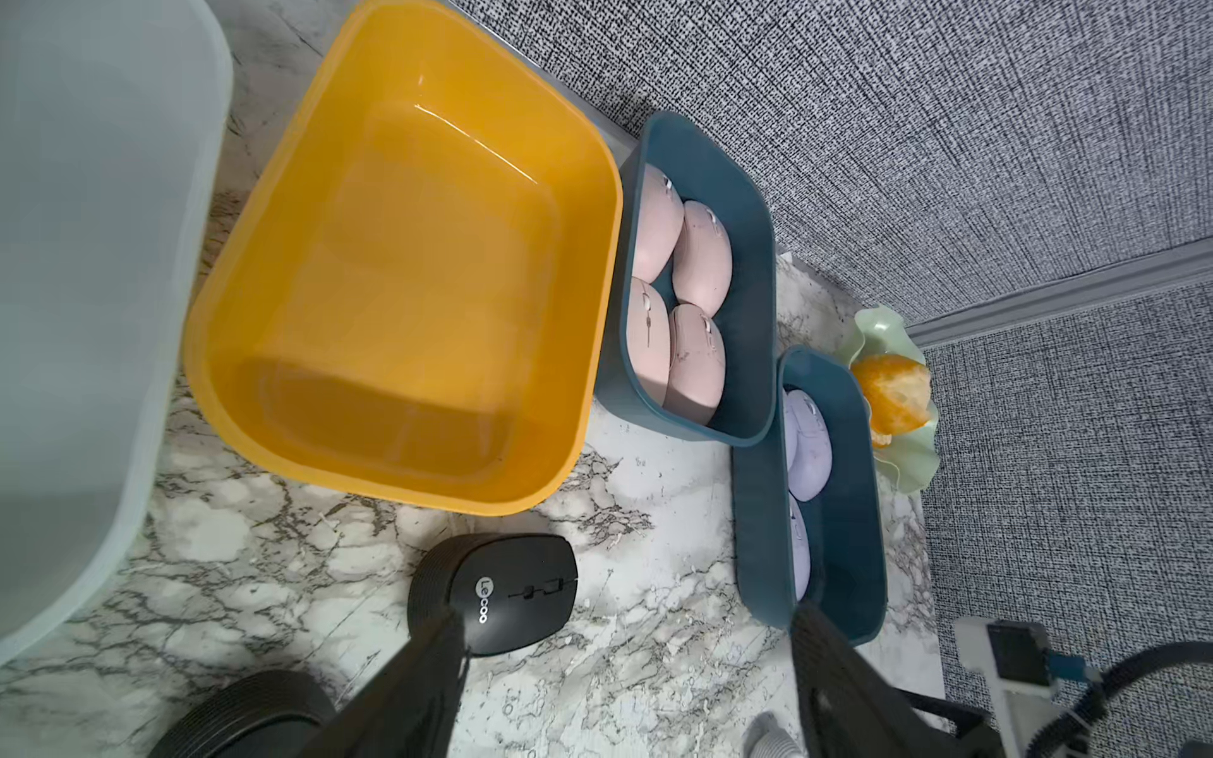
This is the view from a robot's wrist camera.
Length of the black mouse at (503, 577) (longest side), in cm? -> 9.3 centimeters
Which object, the white mouse at (810, 467) or the black mouse at (503, 577), has more distance to the camera? -> The white mouse
